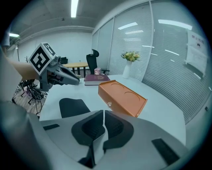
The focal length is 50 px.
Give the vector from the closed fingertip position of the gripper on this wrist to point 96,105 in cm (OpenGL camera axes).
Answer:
(-3.7, -5.2, -13.9)

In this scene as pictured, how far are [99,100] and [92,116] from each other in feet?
0.674

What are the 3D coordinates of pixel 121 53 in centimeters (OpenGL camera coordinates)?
(37.4, 75.2, -102.1)

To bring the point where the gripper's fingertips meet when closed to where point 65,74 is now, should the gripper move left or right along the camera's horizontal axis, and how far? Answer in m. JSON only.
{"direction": "left", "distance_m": 0.133}

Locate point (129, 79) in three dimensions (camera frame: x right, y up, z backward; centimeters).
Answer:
(33.4, 7.6, -63.6)

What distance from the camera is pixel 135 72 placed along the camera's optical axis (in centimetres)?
84.2

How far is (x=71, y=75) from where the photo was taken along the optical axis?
0.571 feet

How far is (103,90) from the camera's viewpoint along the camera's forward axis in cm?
25.9

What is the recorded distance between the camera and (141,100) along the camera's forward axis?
0.683 ft

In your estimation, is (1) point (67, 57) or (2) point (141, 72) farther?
(1) point (67, 57)

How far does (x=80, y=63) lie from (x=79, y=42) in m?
1.993

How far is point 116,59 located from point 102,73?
548 millimetres

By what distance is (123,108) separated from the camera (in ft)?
0.560

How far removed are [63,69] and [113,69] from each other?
1315 mm

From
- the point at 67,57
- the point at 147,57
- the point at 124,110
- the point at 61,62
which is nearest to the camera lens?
the point at 124,110

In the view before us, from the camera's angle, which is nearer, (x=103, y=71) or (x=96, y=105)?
(x=96, y=105)

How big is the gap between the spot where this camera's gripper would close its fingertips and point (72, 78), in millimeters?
152

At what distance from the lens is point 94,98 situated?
290 millimetres

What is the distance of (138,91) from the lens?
0.407 m

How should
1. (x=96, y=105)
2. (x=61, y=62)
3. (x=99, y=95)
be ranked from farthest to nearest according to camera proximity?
1. (x=61, y=62)
2. (x=99, y=95)
3. (x=96, y=105)

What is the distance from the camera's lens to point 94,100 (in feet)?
0.897

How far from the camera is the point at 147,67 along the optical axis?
638 mm

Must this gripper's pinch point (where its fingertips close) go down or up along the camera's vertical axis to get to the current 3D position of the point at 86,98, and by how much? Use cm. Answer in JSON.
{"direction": "down", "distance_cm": 2.5}

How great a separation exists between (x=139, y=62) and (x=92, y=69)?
96.1 centimetres

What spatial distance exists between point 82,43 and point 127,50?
2.900 meters

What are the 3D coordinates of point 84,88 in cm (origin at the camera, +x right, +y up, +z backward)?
(-16.1, -2.3, -36.3)

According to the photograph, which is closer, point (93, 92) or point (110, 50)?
point (93, 92)
